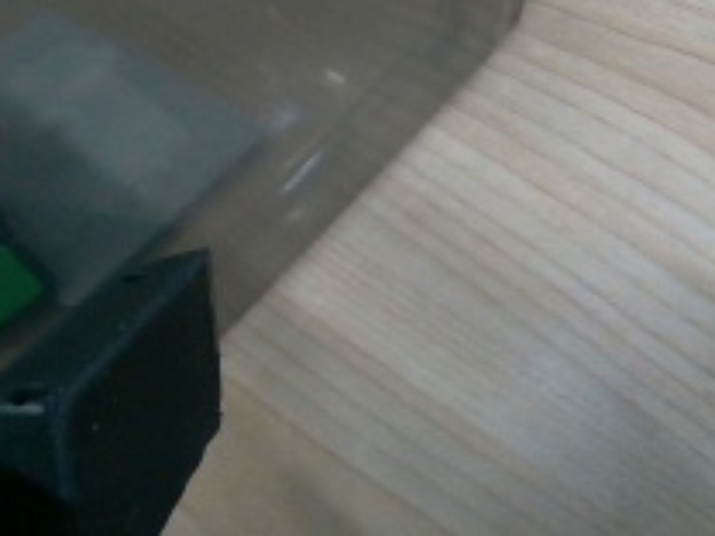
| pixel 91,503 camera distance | 2.6 inches. |
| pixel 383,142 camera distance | 6.1 inches. |
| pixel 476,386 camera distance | 4.9 inches. |
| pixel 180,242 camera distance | 5.3 inches. |
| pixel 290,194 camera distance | 5.9 inches. |
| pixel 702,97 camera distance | 6.0 inches. |
